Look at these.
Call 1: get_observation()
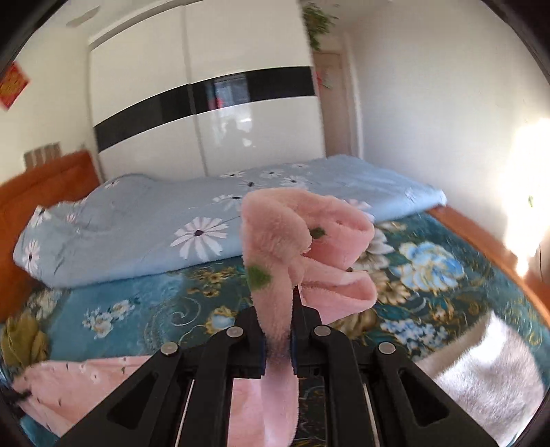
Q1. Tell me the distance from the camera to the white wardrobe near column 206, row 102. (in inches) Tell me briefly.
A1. 57.4 inches from the camera.

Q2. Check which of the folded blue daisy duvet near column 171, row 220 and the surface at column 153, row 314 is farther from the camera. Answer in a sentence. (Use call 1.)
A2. The folded blue daisy duvet near column 171, row 220 sits farther back.

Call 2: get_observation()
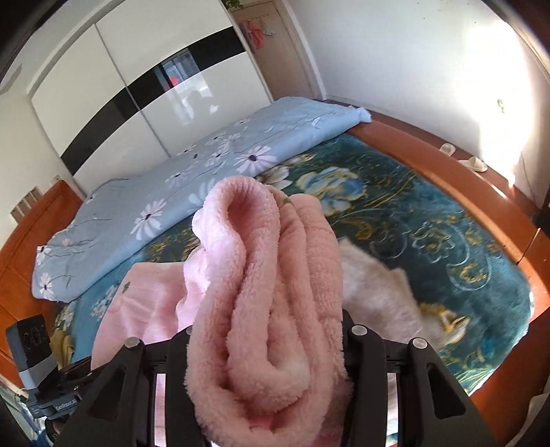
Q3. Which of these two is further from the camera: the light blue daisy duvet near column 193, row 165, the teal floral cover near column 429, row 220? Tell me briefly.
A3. It would be the light blue daisy duvet.

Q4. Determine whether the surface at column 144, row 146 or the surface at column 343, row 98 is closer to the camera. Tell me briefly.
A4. The surface at column 144, row 146, I think.

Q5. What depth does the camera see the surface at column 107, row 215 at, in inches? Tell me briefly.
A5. Its depth is about 44.5 inches.

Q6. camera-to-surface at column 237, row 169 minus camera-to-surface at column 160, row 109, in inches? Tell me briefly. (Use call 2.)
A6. That's about -30.7 inches.

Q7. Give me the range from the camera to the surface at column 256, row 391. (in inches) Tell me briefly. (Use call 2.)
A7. Somewhere near 1.9 inches.

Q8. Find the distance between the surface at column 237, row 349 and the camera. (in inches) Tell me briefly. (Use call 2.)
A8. The depth is 2.3 inches.

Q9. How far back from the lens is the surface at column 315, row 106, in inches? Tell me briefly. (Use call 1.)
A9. Roughly 63.5 inches.

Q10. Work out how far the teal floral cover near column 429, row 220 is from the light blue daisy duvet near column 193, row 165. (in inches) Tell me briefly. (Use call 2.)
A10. I get 38.6 inches.

